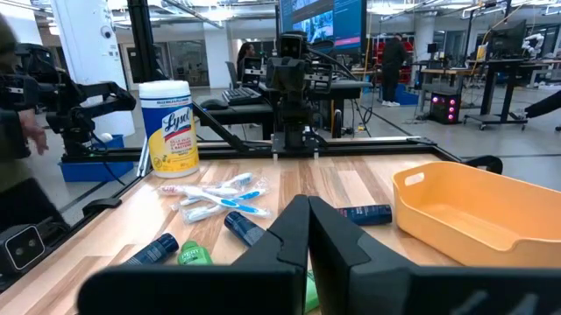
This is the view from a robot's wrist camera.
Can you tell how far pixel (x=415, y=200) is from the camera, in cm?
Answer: 45.5 centimeters
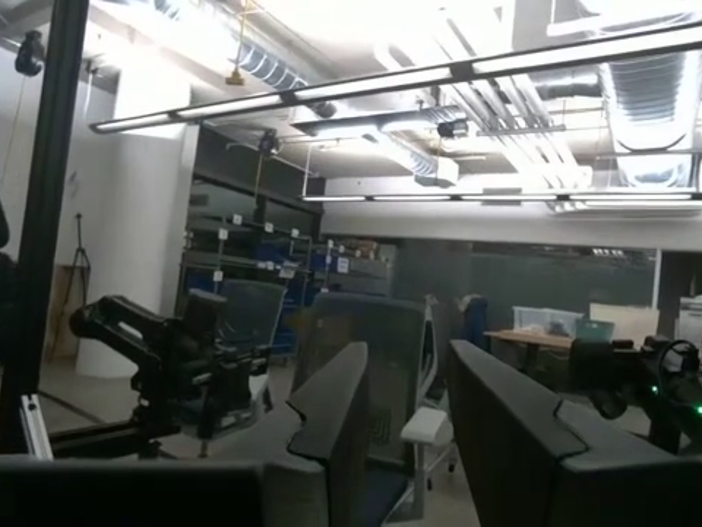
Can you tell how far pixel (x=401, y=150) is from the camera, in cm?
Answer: 435.0 centimeters
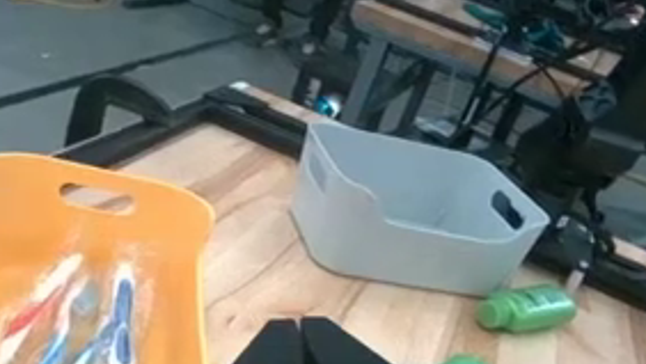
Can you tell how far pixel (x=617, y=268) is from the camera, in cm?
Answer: 76.8 centimeters
